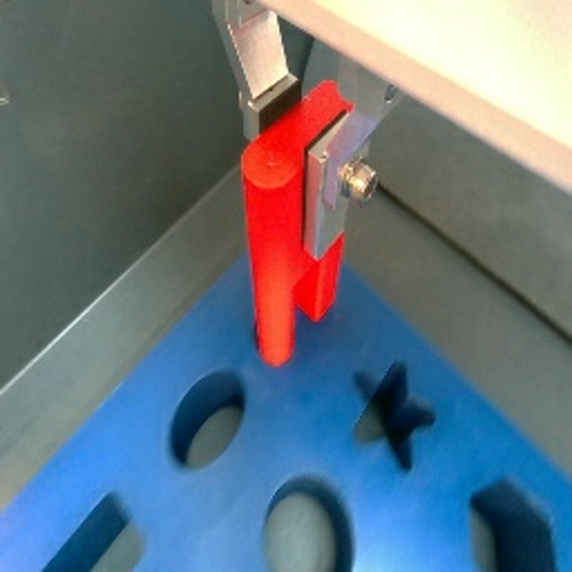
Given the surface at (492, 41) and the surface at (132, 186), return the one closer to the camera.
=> The surface at (492, 41).
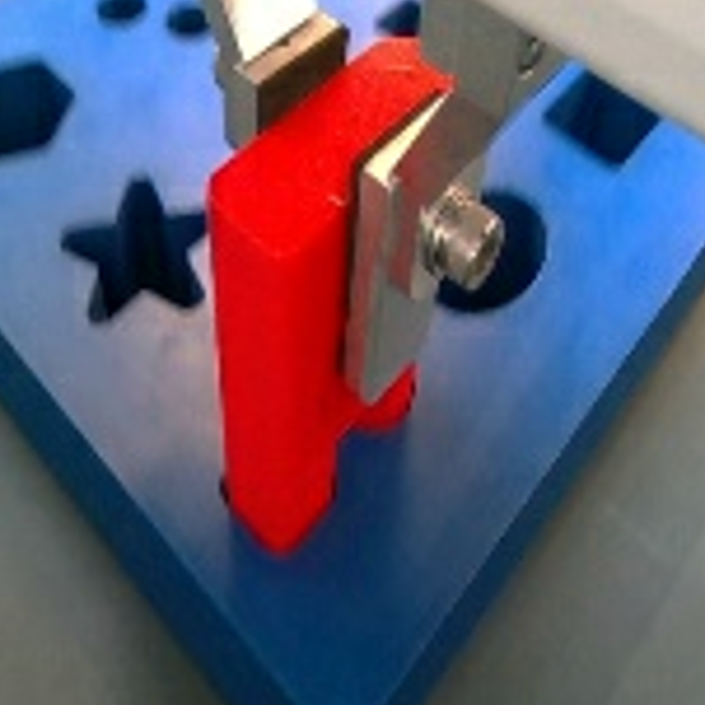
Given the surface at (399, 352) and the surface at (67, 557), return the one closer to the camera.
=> The surface at (399, 352).
